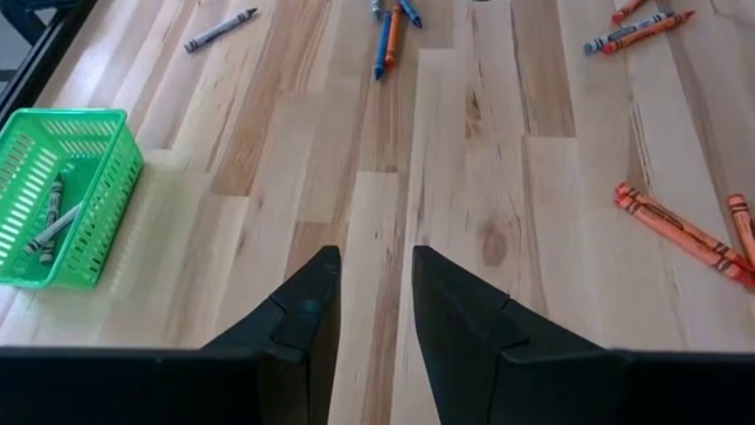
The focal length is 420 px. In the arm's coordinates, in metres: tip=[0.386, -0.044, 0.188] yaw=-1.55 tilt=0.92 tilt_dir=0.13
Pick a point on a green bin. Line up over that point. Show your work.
Green bin: pixel (34, 204)
Going straight down, the gripper lands at: (403, 383)
Offset right in the image ≈ -0.317 m
Offset up in the image ≈ 0.152 m
Image right, in the arm's axes = (cos(yaw), sin(yaw)) = (cos(-1.55), sin(-1.55)) = (0.021, -1.000)
Image up, in the arm's axes = (-sin(yaw), cos(yaw)) = (1.000, 0.021)
Move = offset right × image right + offset up × image up = -0.317 × (0.021, -1.000) + 0.152 × (1.000, 0.021) = (0.145, 0.320) m
New position = tip + move = (0.386, -0.044) + (0.145, 0.320) = (0.531, 0.276) m
Distance to move = √(0.145² + 0.320²) = 0.351 m
Lined up already (within 0.02 m)? 0.351 ≥ 0.02, so no
